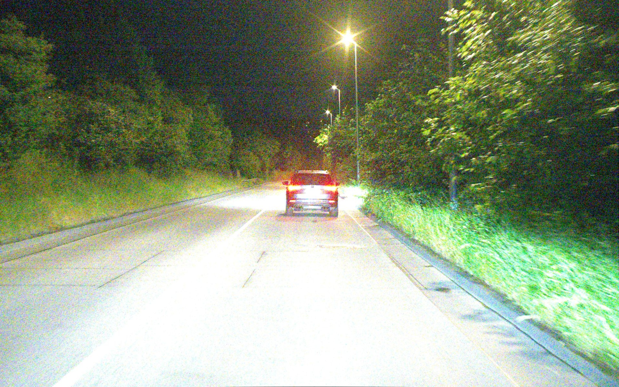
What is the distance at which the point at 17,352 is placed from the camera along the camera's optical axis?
9.43 meters

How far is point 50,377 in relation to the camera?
8330 millimetres

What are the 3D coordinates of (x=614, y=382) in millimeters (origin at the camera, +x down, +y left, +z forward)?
(1334, -2130, 7678)

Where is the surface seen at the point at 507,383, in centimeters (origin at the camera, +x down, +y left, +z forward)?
(142, -148, 816)

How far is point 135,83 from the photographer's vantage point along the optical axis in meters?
45.8

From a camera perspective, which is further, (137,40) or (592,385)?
(137,40)

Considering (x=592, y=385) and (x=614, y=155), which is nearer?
(x=592, y=385)

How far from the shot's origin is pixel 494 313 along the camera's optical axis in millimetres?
12125

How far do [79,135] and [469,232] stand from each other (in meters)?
22.2

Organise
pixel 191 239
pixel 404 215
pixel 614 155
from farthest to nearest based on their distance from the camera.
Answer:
1. pixel 404 215
2. pixel 191 239
3. pixel 614 155

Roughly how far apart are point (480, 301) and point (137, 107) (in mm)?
29511

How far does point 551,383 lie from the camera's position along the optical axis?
8.18 m

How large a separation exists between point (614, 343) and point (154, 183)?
34.8 meters

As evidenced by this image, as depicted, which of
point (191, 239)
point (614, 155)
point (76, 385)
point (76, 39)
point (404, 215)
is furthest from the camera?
point (76, 39)

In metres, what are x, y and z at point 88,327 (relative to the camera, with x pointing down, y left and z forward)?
(1.35, 2.15, 10.83)

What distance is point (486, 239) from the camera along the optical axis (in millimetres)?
15383

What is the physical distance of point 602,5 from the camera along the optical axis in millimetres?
12358

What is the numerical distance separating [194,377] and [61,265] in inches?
386

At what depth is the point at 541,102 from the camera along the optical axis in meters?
10.7

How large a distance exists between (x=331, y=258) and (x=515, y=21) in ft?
19.9

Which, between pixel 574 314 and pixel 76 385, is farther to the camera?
pixel 574 314

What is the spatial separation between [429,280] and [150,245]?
26.9ft

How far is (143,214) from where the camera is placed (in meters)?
35.1
